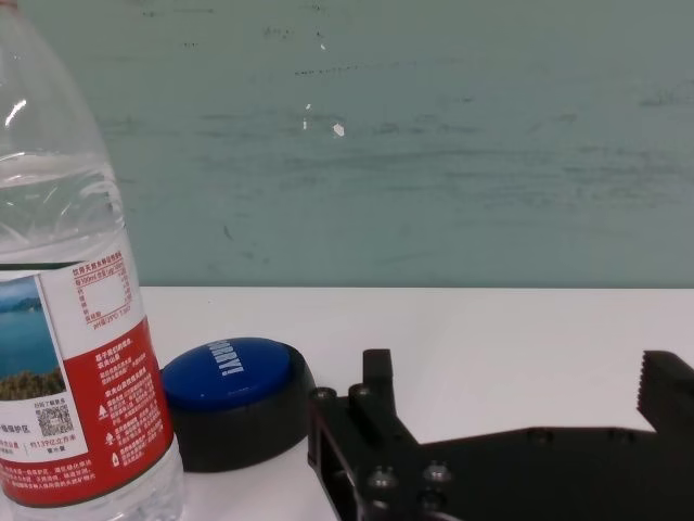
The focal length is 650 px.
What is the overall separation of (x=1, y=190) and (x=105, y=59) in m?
0.354

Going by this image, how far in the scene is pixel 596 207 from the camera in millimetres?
456

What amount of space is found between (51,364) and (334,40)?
1.063ft

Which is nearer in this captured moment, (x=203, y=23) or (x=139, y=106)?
(x=203, y=23)

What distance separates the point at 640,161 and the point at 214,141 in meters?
0.311

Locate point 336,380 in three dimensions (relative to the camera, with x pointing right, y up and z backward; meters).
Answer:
(-0.012, -0.064, -0.381)

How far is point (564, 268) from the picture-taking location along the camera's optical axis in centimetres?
47.7

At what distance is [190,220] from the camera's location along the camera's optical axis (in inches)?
21.51

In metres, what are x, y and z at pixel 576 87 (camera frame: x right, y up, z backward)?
(0.144, 0.119, -0.433)

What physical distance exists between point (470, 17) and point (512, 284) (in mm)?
190

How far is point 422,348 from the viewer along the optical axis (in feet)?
1.341

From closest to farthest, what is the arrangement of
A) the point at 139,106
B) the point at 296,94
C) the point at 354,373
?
the point at 354,373 → the point at 296,94 → the point at 139,106

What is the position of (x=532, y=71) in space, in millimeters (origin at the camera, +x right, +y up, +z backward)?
(116, 131, -436)

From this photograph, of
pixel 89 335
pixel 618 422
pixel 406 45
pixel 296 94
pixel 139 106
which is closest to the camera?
pixel 89 335

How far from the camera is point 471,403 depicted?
0.345 metres

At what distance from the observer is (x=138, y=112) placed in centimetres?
52.5

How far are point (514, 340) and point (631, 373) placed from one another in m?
0.073

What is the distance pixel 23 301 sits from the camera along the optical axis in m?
0.209

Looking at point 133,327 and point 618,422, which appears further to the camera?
point 618,422

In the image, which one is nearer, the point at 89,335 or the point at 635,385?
the point at 89,335

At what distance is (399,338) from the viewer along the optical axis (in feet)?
1.402

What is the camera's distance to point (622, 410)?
32.4 cm

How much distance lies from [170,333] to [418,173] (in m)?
0.213
